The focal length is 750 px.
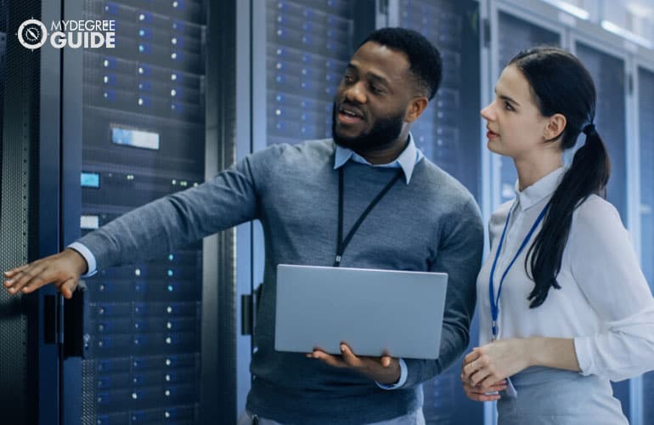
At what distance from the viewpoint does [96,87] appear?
6.72ft

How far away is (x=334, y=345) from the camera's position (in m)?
1.53

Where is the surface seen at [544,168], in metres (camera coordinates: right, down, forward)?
(0.49, -0.10, 1.67)

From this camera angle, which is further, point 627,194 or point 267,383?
point 627,194

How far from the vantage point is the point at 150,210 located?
168cm

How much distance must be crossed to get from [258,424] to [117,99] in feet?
3.30

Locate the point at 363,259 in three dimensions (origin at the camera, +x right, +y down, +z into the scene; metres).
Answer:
(0.08, 0.11, 1.72)

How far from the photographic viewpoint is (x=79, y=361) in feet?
6.24

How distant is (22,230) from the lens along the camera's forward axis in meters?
1.87

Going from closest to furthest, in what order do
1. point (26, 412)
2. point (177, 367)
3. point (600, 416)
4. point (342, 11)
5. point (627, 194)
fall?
point (600, 416), point (26, 412), point (177, 367), point (342, 11), point (627, 194)

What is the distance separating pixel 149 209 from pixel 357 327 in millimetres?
545

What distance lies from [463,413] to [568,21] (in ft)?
6.95

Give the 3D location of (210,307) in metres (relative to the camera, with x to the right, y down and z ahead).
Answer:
(-0.36, 0.29, 2.32)

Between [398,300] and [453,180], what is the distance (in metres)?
0.48

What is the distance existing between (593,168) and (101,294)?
133 cm

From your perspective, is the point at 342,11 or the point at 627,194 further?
the point at 627,194

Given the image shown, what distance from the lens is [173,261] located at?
2.26 metres

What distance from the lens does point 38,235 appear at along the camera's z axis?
1.83 meters

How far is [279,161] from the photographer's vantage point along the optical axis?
1814 mm

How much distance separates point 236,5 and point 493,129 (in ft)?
3.40

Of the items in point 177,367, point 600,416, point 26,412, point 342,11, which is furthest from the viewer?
point 342,11

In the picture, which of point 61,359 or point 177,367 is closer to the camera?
point 61,359

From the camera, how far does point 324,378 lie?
1664 mm
